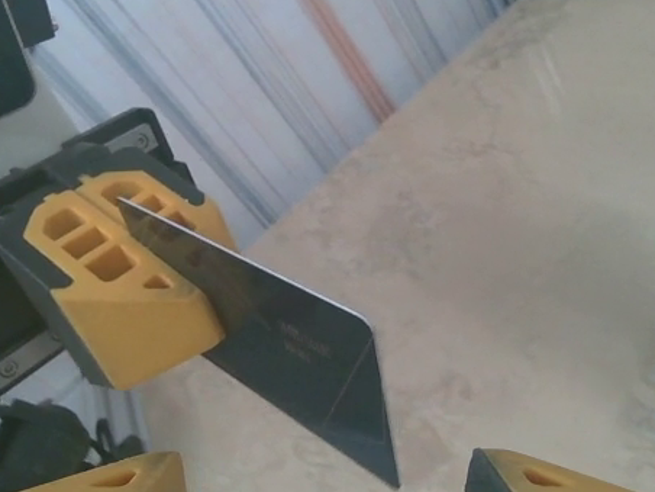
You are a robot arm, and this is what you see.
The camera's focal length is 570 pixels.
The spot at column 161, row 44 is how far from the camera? I'd estimate 68.0 centimetres.
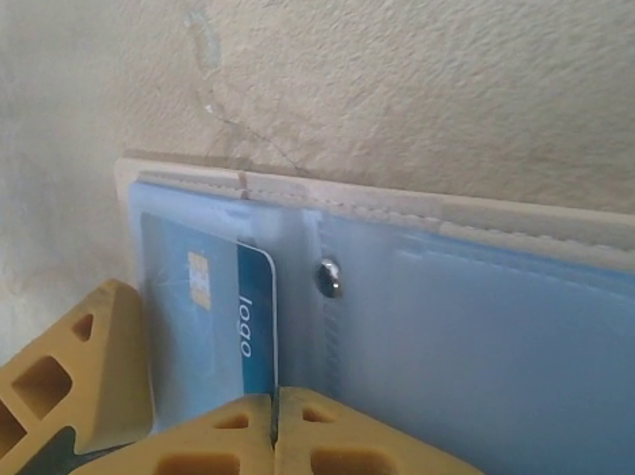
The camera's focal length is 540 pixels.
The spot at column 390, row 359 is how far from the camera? I'd estimate 8.5 centimetres.
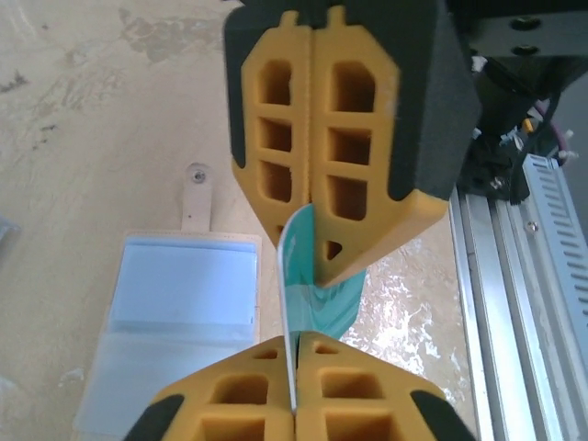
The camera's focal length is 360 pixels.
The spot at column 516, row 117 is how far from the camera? I'd estimate 34.4 centimetres.
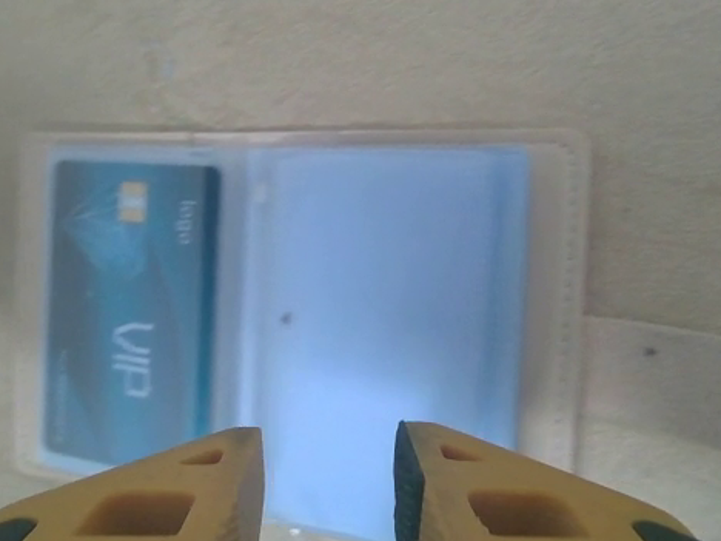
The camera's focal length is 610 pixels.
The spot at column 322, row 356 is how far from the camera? I'd estimate 15.4 centimetres.
